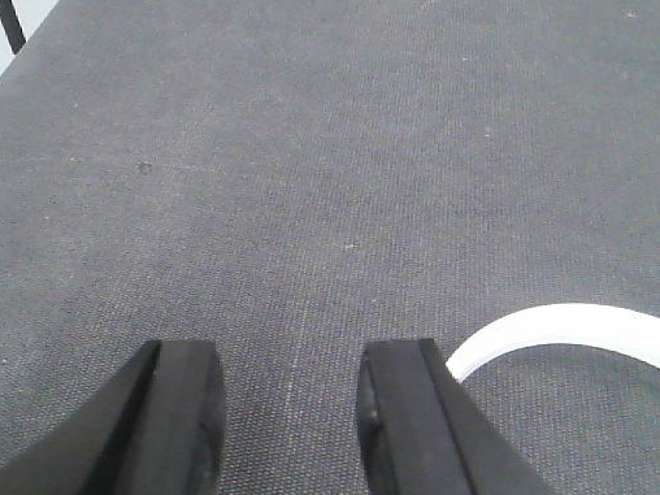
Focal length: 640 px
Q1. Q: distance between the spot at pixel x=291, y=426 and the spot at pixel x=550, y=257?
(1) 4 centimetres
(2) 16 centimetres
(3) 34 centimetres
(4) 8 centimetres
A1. (2)

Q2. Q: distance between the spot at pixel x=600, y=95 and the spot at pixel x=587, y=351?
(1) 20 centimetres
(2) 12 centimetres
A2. (1)

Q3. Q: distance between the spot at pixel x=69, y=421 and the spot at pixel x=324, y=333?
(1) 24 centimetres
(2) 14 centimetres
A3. (1)

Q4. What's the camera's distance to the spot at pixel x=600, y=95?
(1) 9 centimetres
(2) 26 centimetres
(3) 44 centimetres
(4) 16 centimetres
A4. (3)

